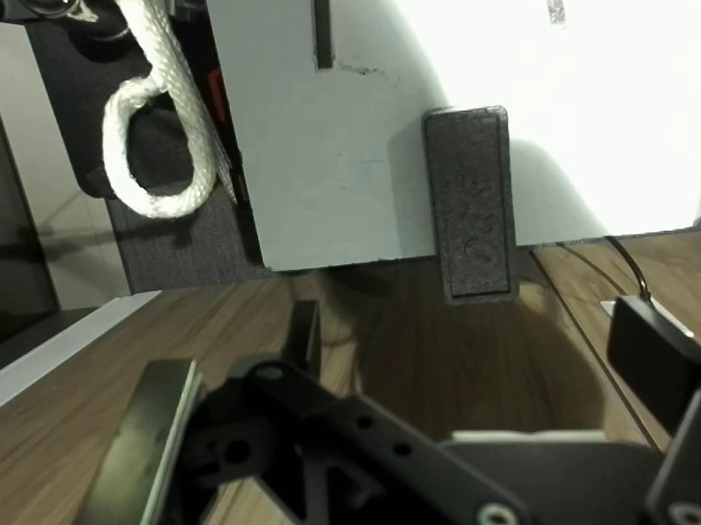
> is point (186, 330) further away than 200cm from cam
nope
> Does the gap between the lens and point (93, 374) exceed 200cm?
nope
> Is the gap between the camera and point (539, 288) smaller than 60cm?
nope
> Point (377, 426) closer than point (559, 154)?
yep
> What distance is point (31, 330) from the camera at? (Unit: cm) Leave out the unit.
124
